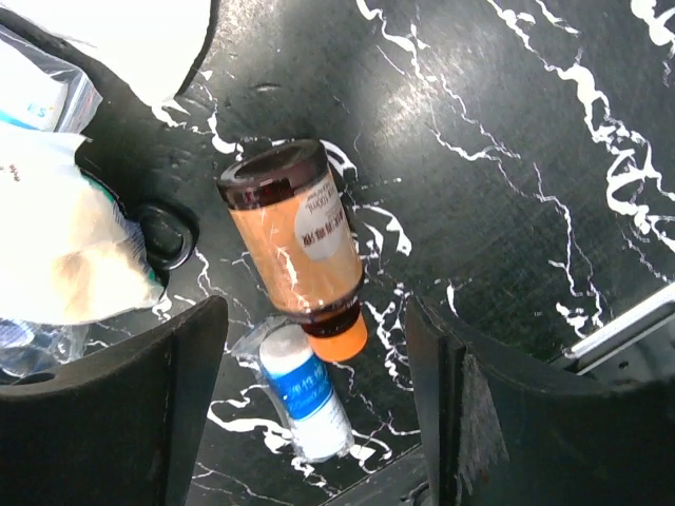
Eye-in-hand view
Depth check: which is nearer the camera, the point at (644, 257) or the point at (258, 54)? The point at (258, 54).
Depth reading at the point at (310, 391)? Approximately 0.217 m.
Estimate, in the real 3D scene, the distance from the point at (642, 132) to the point at (258, 54). Approximately 0.177 m.
